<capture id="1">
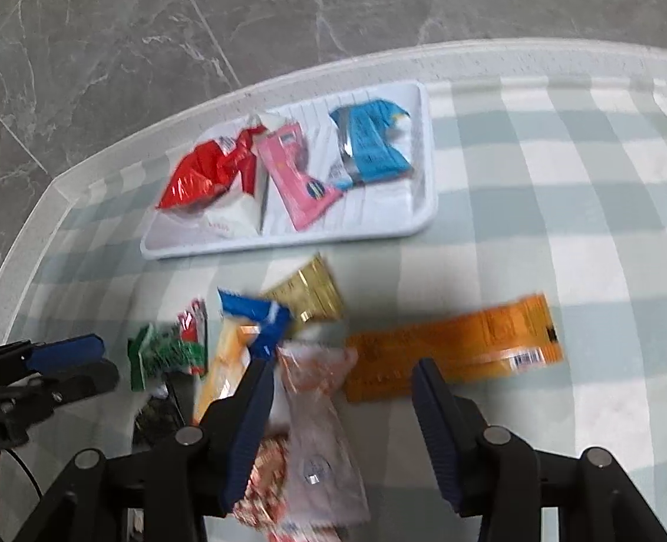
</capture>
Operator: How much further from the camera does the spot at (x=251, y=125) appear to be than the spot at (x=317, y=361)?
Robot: 0.139 meters.
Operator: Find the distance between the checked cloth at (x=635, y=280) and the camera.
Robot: 0.180 meters.
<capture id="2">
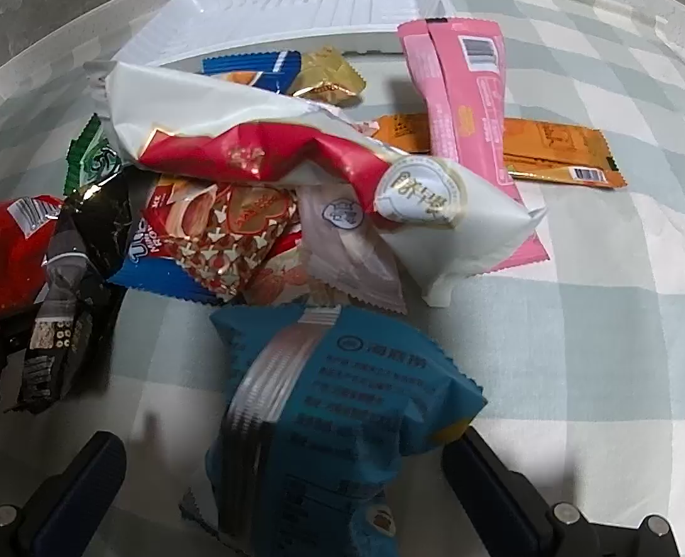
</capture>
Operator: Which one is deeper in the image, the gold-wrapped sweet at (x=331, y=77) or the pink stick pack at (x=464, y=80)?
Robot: The gold-wrapped sweet.
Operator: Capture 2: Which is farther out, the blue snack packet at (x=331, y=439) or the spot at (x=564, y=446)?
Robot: The spot at (x=564, y=446).
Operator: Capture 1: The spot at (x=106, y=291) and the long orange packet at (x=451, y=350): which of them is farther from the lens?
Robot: The spot at (x=106, y=291).
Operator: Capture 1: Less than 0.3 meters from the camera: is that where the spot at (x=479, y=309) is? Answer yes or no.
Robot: Yes.
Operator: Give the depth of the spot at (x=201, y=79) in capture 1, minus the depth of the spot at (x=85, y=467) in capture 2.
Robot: 0.305 meters.
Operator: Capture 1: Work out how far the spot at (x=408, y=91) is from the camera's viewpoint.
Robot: 0.323 meters.
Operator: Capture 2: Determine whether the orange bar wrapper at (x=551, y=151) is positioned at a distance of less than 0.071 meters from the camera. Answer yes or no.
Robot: No.
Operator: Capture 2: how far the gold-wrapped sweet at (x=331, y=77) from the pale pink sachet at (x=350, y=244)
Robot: 0.110 meters.
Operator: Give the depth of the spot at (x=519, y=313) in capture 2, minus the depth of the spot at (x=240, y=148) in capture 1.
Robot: -0.197 meters.
